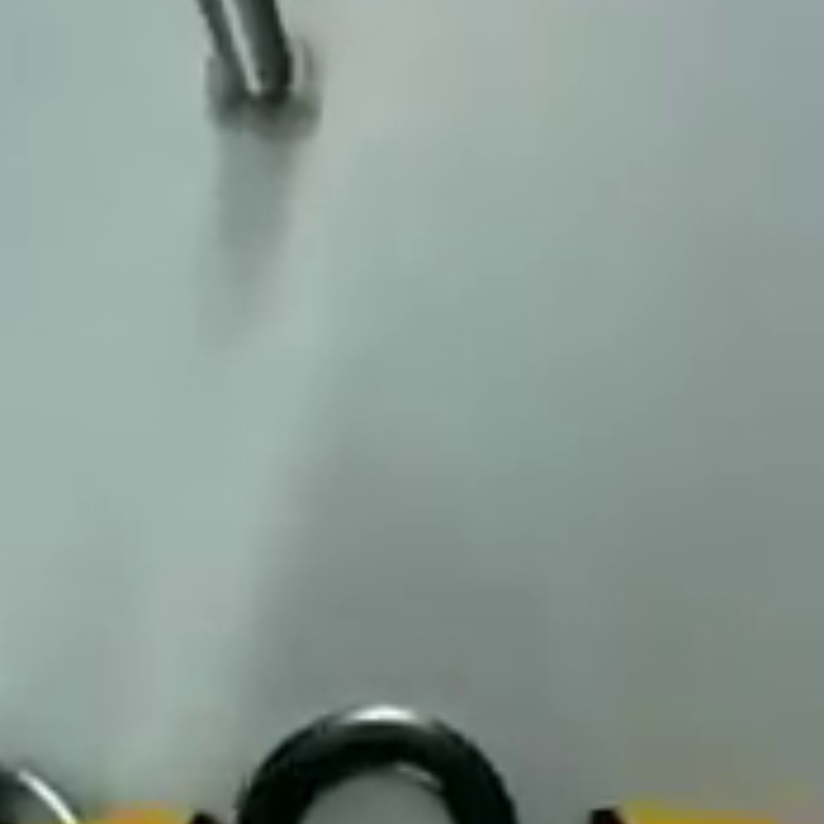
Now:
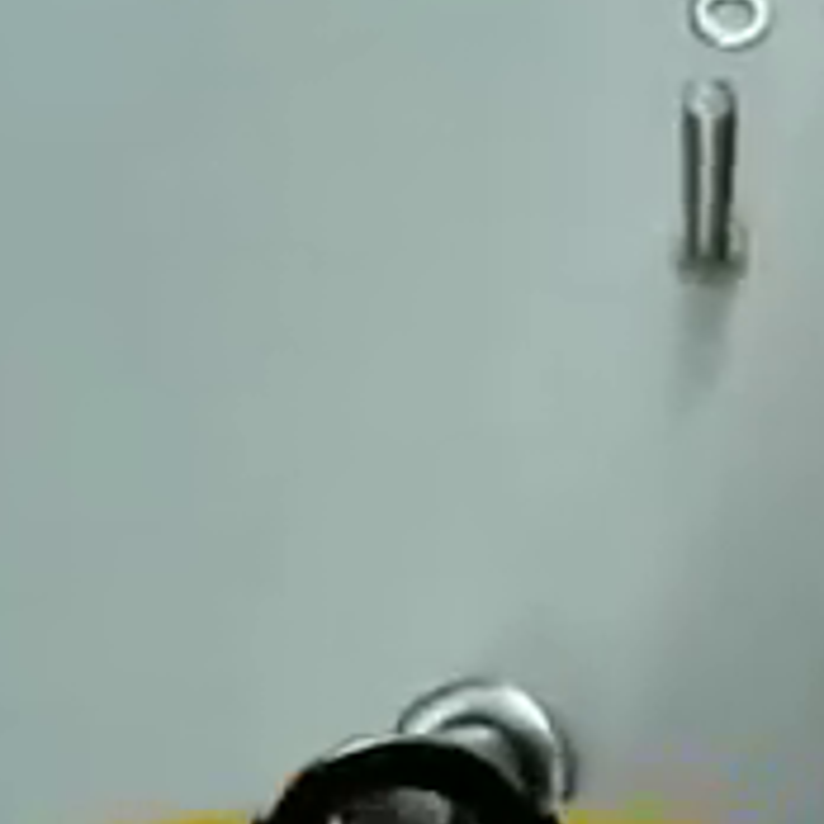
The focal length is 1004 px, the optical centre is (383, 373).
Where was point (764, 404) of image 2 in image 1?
[349, 293]
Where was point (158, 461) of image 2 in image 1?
out of view
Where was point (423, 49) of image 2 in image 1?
out of view
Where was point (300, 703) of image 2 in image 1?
out of view
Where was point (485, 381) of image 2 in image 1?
out of view
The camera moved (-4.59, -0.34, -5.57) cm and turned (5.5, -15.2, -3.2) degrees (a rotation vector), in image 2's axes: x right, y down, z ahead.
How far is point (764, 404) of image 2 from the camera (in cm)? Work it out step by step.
In image 1: (349, 293)
Lens distortion: too large to triangulate
Depth by eye ≈ 20.1 cm
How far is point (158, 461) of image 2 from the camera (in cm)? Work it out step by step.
In image 1: out of view, so can't triangulate
Depth by eye ≈ 23.6 cm
